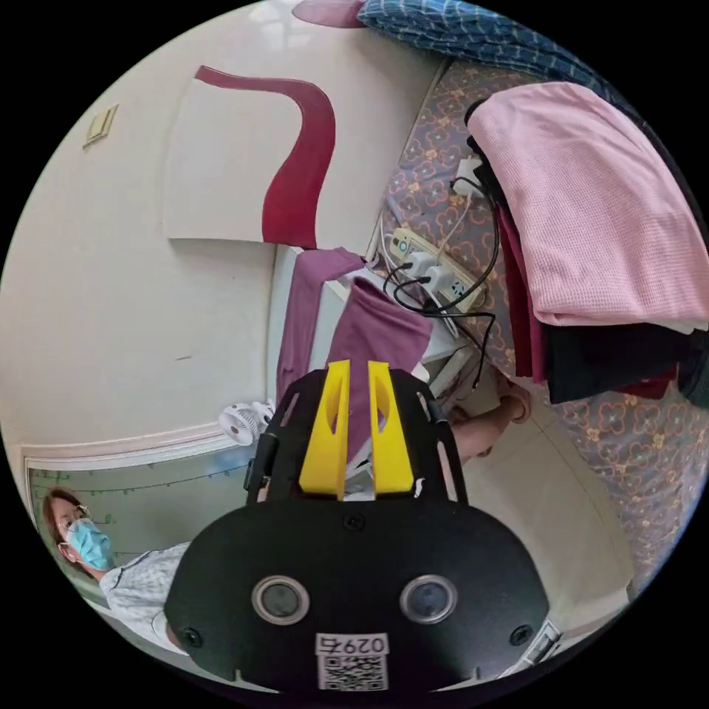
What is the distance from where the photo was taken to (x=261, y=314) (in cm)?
65.9

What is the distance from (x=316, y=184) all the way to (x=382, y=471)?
53.4cm

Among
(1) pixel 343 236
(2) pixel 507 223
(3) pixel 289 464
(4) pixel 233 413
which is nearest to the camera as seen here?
(3) pixel 289 464

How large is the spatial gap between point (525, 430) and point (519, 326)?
0.765 meters

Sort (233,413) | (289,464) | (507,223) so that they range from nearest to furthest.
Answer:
1. (289,464)
2. (507,223)
3. (233,413)

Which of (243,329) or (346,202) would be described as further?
(243,329)

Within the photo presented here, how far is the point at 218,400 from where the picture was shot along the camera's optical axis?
0.789 m

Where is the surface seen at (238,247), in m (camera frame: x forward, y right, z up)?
(0.466, -0.322, 0.309)

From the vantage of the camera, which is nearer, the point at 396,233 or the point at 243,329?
the point at 396,233

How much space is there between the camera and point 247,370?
77.8 cm

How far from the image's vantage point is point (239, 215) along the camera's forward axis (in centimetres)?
33.9

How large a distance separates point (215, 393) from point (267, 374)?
9.75 inches

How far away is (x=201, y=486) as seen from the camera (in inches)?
27.42

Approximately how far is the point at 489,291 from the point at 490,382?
2.115 feet

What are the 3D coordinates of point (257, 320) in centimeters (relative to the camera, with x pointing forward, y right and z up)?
(66.3, -33.9, 13.3)

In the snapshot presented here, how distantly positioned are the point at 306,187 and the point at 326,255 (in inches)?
7.18

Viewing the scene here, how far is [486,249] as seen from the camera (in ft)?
0.941

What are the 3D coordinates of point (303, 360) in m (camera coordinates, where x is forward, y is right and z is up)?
(0.458, -0.116, -0.003)

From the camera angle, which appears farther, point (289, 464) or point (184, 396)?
point (184, 396)

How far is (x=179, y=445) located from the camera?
729 mm

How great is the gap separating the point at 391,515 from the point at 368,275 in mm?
537

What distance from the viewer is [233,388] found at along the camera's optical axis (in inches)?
31.19

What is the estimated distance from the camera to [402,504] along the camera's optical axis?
0.157 feet
